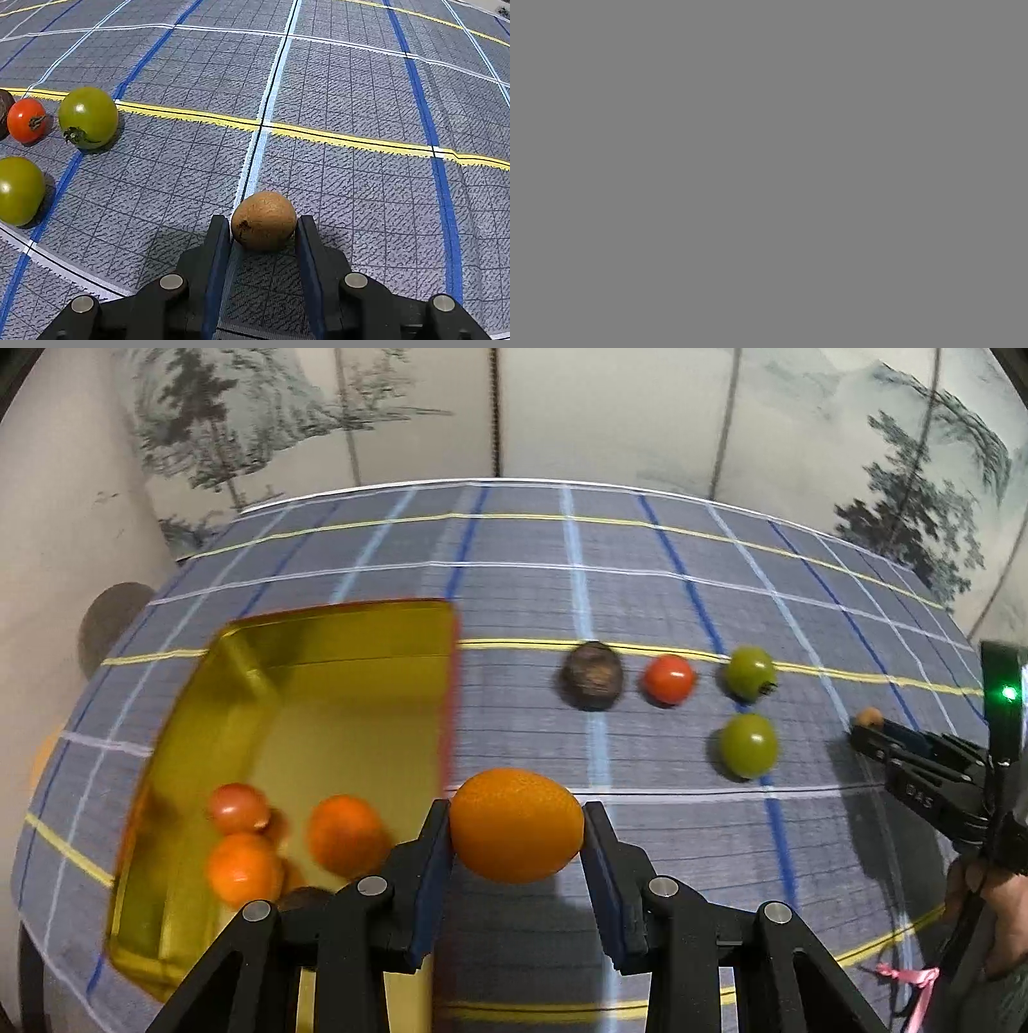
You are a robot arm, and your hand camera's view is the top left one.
Does the small brown fruit @ (264, 220) fit in 0.05 m of space side to side?
A: No
B: Yes
B
nearer the camera? the small brown fruit @ (264, 220) or the cloth @ (358, 91)
A: the small brown fruit
B: the cloth
A
